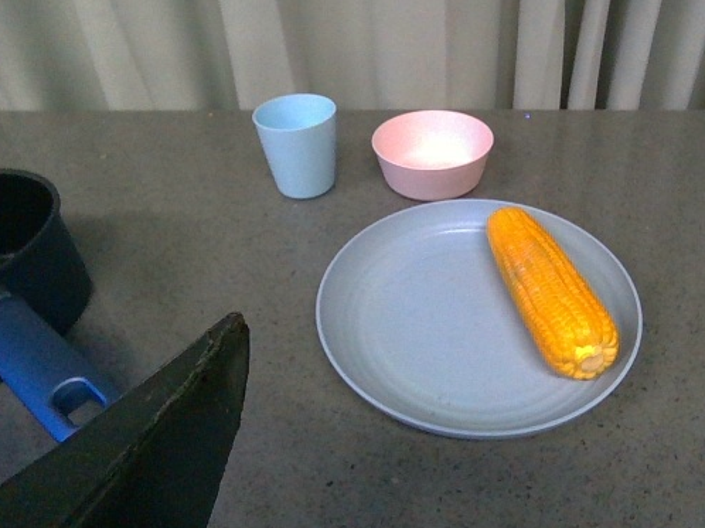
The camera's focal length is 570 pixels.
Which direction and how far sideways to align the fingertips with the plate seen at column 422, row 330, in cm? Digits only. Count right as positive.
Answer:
-1.7
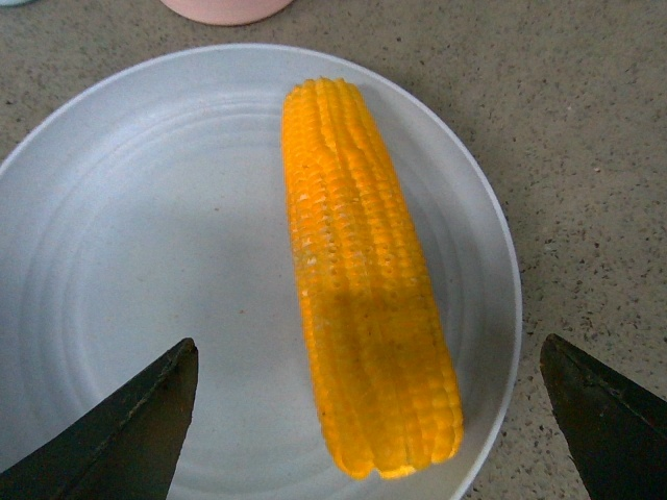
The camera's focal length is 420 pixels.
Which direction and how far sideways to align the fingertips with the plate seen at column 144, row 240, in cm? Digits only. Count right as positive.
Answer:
-9.4
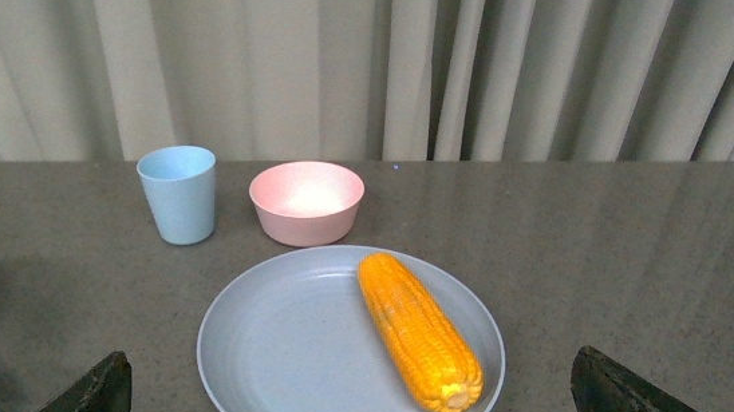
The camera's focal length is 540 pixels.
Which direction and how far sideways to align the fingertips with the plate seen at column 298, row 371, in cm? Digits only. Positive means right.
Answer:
-1.5
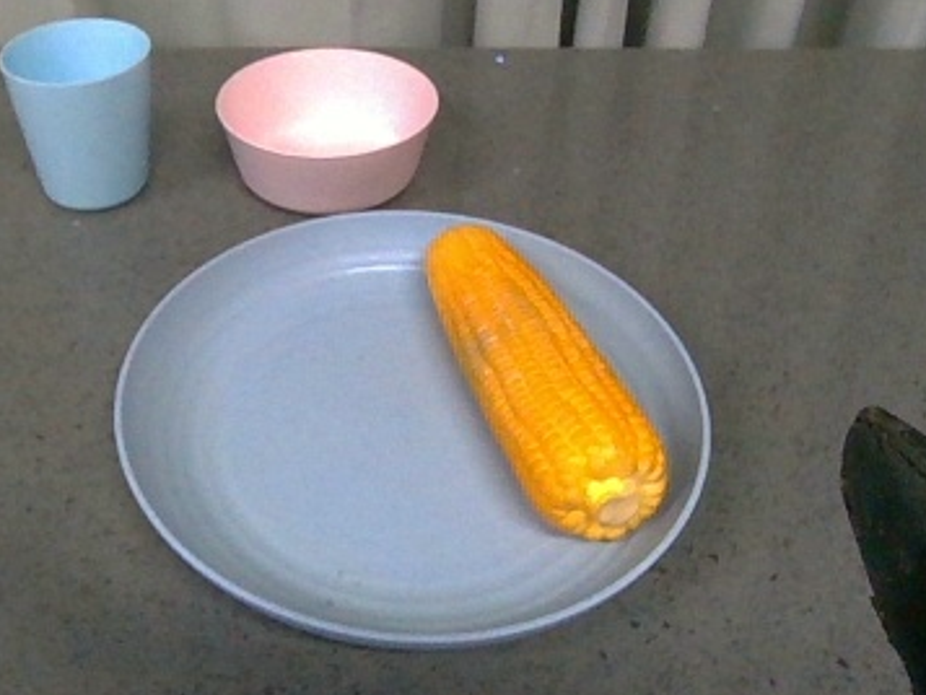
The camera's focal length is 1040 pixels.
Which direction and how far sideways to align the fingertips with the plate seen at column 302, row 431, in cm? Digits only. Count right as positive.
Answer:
-1.9
